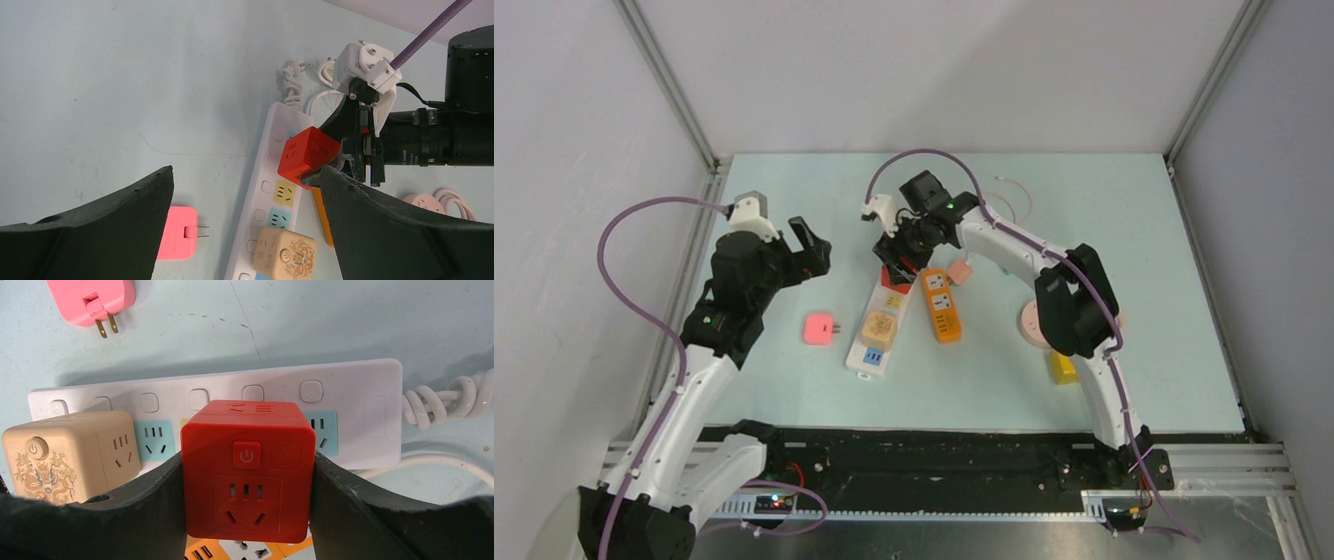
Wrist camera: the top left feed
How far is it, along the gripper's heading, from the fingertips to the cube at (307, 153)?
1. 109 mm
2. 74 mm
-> 1. 109 mm
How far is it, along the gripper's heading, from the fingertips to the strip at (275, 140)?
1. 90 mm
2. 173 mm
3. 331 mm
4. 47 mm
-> 2. 173 mm
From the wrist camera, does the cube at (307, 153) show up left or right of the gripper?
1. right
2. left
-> 1. right
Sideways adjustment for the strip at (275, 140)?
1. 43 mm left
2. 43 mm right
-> 2. 43 mm right
